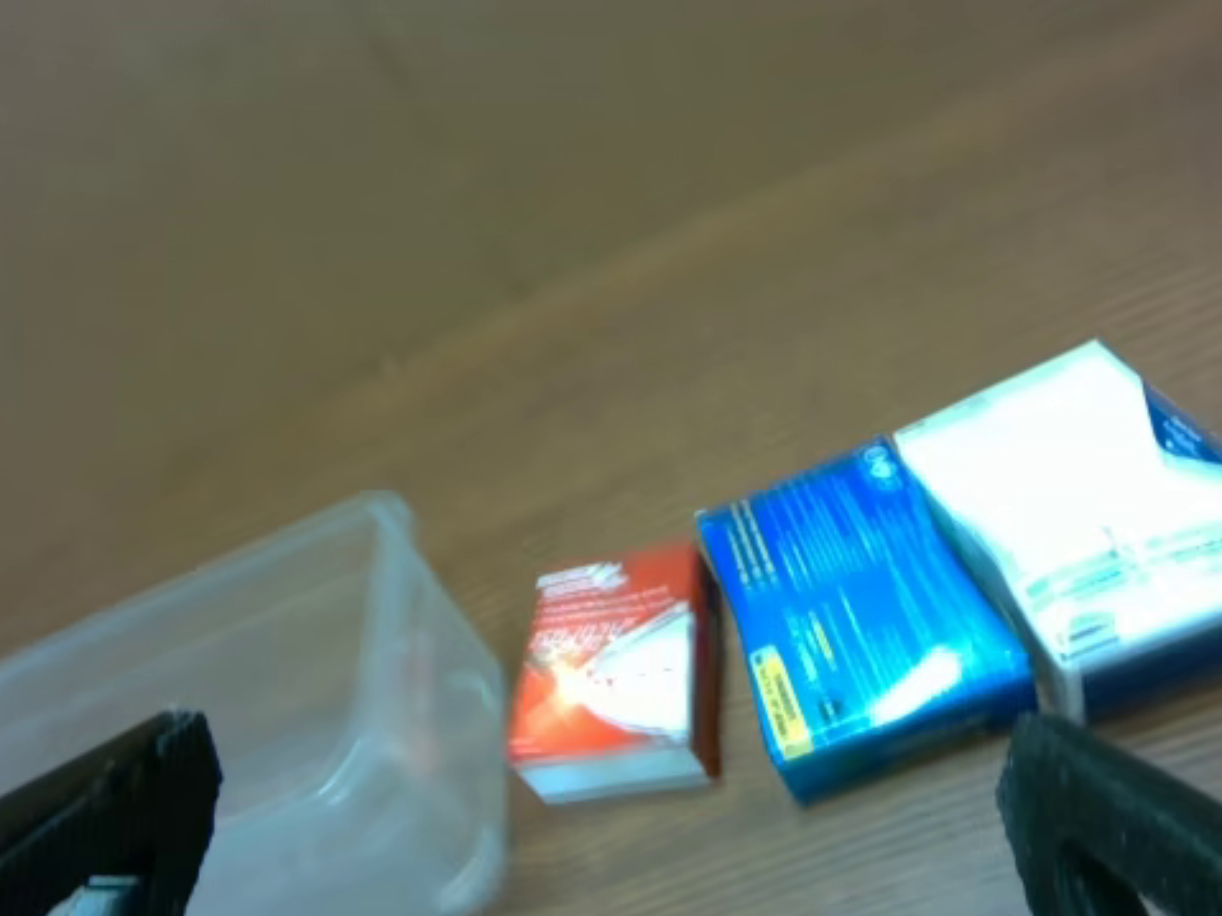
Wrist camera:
Prompt: Going by the picture, should the blue box @ (886, 654) be shifted right or left to make it more off-centre?
Response: Right

Prompt: If I poke the container @ (307, 639) on its right side, will it slide toward the centre of the photo?
Response: No

